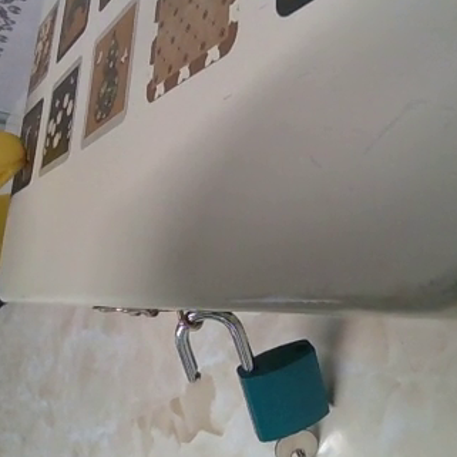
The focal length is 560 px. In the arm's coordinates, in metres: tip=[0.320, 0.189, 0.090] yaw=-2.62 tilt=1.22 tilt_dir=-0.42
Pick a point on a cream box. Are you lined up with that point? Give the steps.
Cream box: pixel (339, 155)
Spot straight below the gripper: (229, 387)
Gap right in the image ≈ 0.034 m
Gap up in the image ≈ 0.028 m
Image right, in the arm's axes = (cos(yaw), sin(yaw)) = (cos(-2.62), sin(-2.62)) = (-0.867, -0.498)
Image up, in the arm's axes = (-sin(yaw), cos(yaw)) = (0.498, -0.867)
Move = gap right · image right + gap up · image up = 0.034 · (-0.867, -0.498) + 0.028 · (0.498, -0.867) = (-0.016, -0.041) m
Target = tip + move = (0.320, 0.189) + (-0.016, -0.041) = (0.304, 0.148) m
Distance to move = √((-0.016)² + (-0.041)²) = 0.044 m
Lined up (within 0.02 m)? 0.044 ≥ 0.02, so no
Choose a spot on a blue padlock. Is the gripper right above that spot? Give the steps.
Blue padlock: pixel (282, 387)
Spot straight below the gripper: (229, 387)
Gap right in the image ≈ -0.058 m (measured parallel to the ground, though from here the point appears right of the landing spot)
Gap up in the image ≈ 0.004 m
Image right, in the arm's axes = (cos(yaw), sin(yaw)) = (cos(-2.62), sin(-2.62)) = (-0.867, -0.498)
Image up, in the arm's axes = (-sin(yaw), cos(yaw)) = (0.498, -0.867)
Move = gap right · image right + gap up · image up = -0.058 · (-0.867, -0.498) + 0.004 · (0.498, -0.867) = (0.052, 0.025) m
Target = tip + move = (0.320, 0.189) + (0.052, 0.025) = (0.372, 0.214) m
Distance to move = √(0.052² + 0.025²) = 0.058 m
Lined up (within 0.02 m)? 0.058 ≥ 0.02, so no
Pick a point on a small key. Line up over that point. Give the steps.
Small key: pixel (296, 452)
Spot straight below the gripper: (229, 387)
Gap right in the image ≈ -0.080 m (measured parallel to the ground, though from here the point appears right of the landing spot)
Gap up in the image ≈ -0.015 m
Image right, in the arm's axes = (cos(yaw), sin(yaw)) = (cos(-2.62), sin(-2.62)) = (-0.867, -0.498)
Image up, in the arm's axes = (-sin(yaw), cos(yaw)) = (0.498, -0.867)
Move = gap right · image right + gap up · image up = -0.080 · (-0.867, -0.498) + (-0.015) · (0.498, -0.867) = (0.062, 0.053) m
Target = tip + move = (0.320, 0.189) + (0.062, 0.053) = (0.382, 0.242) m
Distance to move = √(0.062² + 0.053²) = 0.082 m
Already lined up (within 0.02 m)? 0.082 ≥ 0.02, so no
